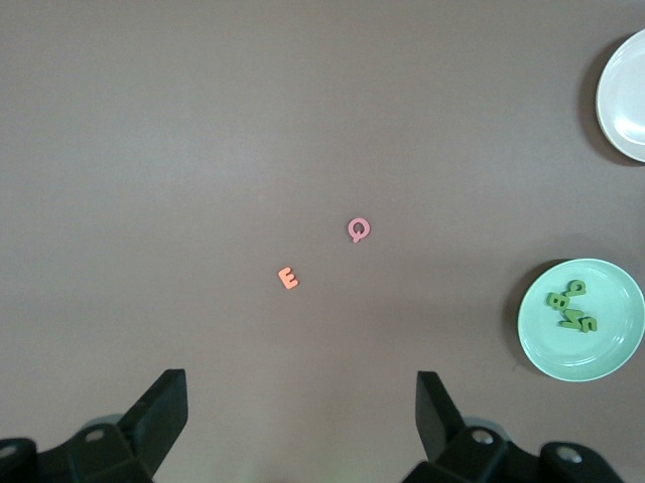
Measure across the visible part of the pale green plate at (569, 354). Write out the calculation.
Physical size ≈ 19.8 cm
Edge pixels: (581, 259), (581, 380)
Size in pixels = 380 - 259 = 121 px
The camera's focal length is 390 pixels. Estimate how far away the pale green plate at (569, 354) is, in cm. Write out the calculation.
Depth = focal length × physical size / size in pixels = 390 × 19.8 / 121 = 63.8 cm
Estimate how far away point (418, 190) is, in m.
0.61
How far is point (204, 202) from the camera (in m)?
0.62
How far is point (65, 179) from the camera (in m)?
0.61
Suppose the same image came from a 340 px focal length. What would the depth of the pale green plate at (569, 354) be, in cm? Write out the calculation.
Depth = focal length × physical size / size in pixels = 340 × 19.8 / 121 = 55.6 cm
